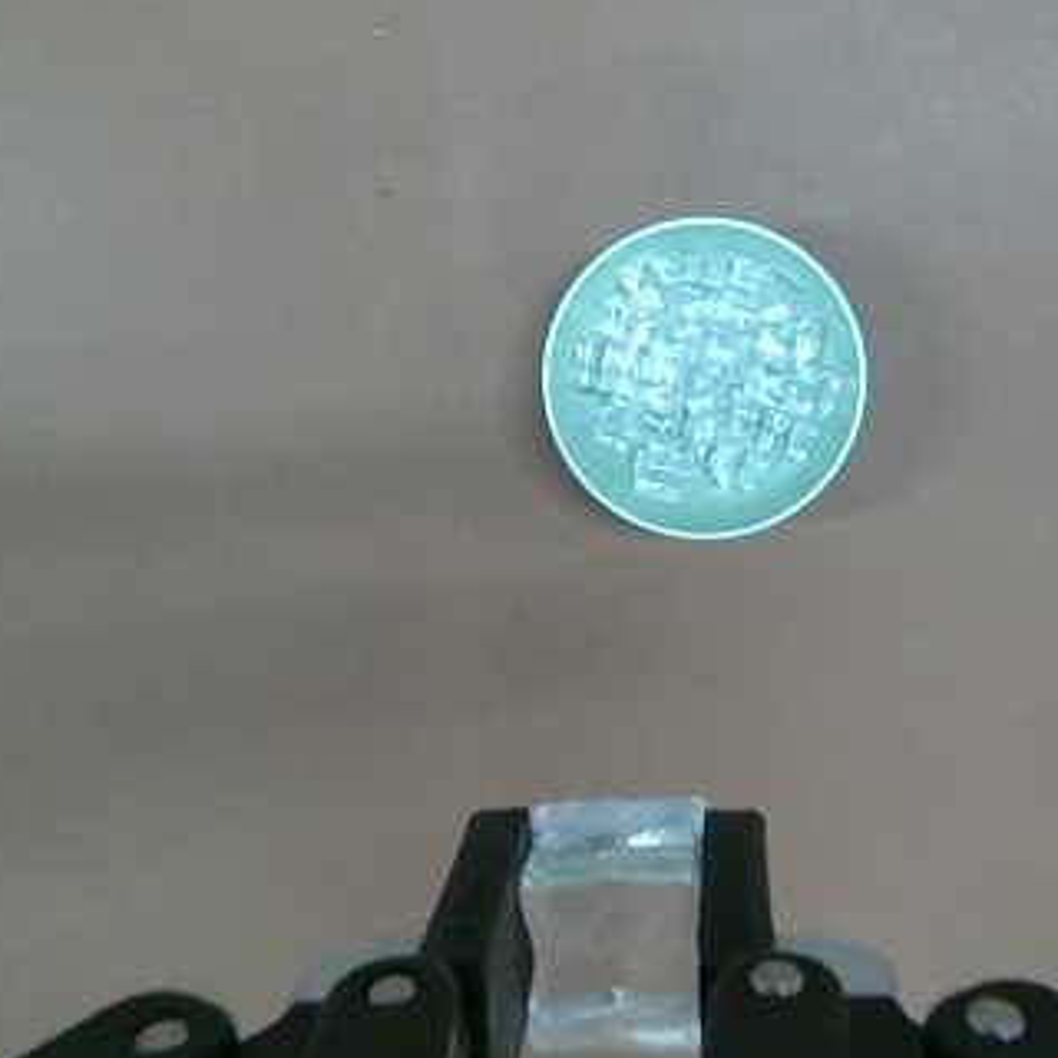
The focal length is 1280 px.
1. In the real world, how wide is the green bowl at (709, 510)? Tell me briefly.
The physical width of the green bowl at (709, 510) comes out to 136 mm.
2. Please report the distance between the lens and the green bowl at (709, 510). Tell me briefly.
From where the picture was taken, the green bowl at (709, 510) is about 560 mm away.
